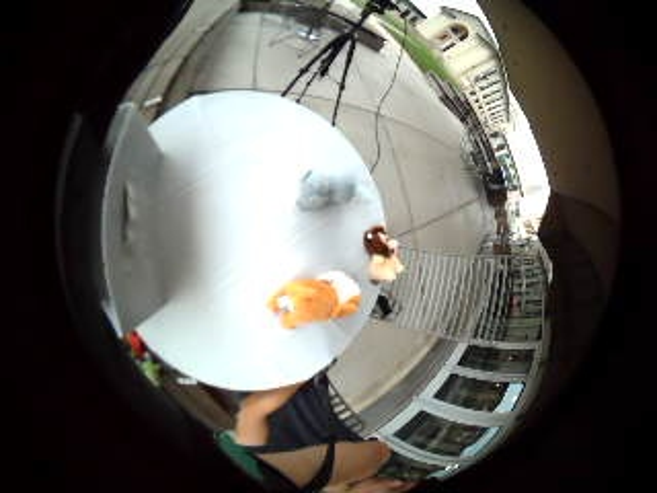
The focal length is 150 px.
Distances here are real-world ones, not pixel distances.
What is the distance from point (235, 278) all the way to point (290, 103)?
508 mm

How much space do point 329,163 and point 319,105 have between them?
1473mm

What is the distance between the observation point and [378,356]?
4.767 feet

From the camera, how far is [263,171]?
32.6 cm

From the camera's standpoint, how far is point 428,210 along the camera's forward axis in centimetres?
196.1

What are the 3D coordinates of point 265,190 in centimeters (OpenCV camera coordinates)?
(-15.3, -10.7, 32.5)

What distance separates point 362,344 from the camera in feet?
4.499

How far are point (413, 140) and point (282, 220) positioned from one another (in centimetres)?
265.0

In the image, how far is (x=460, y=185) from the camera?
2.712 m

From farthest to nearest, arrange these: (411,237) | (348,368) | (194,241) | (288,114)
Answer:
(411,237) → (348,368) → (288,114) → (194,241)

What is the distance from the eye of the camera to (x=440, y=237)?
2.067 meters

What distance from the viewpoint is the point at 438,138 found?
98.69 inches

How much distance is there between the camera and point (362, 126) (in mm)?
1577

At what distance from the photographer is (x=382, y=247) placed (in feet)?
1.302

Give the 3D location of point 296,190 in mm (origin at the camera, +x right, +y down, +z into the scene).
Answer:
(-88, -113, 357)

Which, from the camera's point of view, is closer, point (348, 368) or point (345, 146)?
point (345, 146)

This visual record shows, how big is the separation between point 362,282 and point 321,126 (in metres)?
0.478

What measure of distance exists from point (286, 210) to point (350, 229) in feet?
0.559

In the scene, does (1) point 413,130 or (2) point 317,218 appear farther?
(1) point 413,130

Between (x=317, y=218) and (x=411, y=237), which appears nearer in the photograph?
(x=317, y=218)

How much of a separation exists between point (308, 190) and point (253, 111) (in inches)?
11.29

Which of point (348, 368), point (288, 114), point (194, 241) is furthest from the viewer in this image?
point (348, 368)

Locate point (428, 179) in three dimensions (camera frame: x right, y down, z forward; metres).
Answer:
(1.446, -0.881, 2.056)
